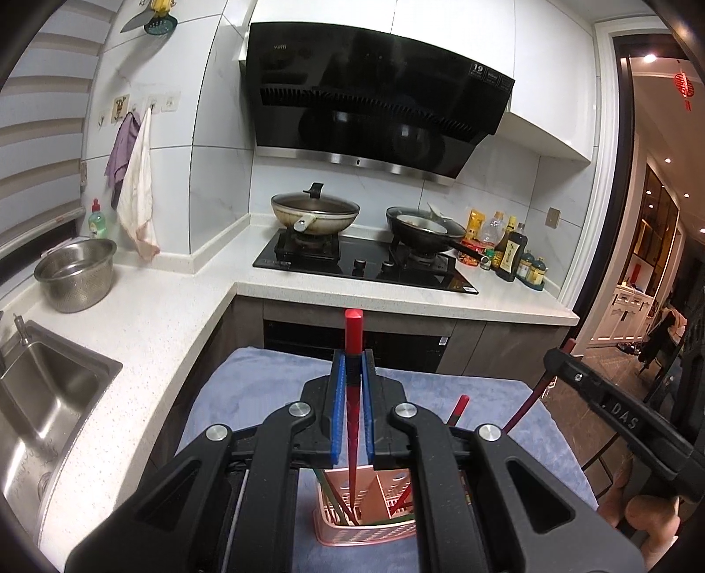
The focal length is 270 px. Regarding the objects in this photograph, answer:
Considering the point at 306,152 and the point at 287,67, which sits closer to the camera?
the point at 287,67

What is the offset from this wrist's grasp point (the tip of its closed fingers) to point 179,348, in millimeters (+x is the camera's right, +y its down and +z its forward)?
(-324, 82, 290)

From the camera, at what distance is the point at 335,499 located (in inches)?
7.53

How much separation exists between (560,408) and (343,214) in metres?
1.99

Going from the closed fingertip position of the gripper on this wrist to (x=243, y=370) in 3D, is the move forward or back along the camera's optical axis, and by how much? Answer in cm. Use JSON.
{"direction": "forward", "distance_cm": 35.4}

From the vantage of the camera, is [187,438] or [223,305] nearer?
[187,438]

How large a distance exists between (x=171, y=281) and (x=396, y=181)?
1.00m

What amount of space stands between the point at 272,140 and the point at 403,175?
605 millimetres

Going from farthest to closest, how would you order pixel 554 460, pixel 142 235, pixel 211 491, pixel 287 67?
pixel 287 67, pixel 142 235, pixel 554 460, pixel 211 491

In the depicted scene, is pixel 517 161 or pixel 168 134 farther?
pixel 517 161

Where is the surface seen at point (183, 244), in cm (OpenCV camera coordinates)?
(-46.9, -11.5, 64.2)

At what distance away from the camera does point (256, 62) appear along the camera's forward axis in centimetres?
60.8

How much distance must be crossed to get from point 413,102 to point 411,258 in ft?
1.91

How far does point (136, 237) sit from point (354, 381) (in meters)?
0.76

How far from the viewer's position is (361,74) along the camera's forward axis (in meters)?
0.67

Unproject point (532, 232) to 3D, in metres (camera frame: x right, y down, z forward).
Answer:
(0.978, -0.294, 1.227)

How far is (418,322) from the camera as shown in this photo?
80.3cm

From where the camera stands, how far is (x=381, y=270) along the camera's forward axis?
34.95 inches

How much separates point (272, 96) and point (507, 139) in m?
1.12

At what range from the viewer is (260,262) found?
80.9 cm

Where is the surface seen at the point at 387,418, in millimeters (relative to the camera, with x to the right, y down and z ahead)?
(11, 42, 78)

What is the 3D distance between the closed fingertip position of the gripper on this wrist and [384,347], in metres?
0.73

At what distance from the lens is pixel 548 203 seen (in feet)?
3.55

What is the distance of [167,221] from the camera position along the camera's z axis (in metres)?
0.61

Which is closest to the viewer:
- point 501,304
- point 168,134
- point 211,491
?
point 211,491

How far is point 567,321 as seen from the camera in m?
0.86

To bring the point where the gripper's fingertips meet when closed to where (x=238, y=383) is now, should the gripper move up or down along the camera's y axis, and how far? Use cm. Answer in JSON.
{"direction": "down", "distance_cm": 14.8}
